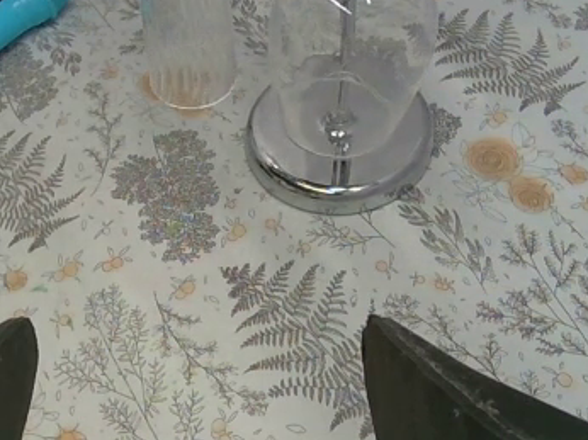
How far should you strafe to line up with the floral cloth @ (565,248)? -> Right 0.250 metres
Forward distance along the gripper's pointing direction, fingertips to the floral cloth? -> 0.214 metres
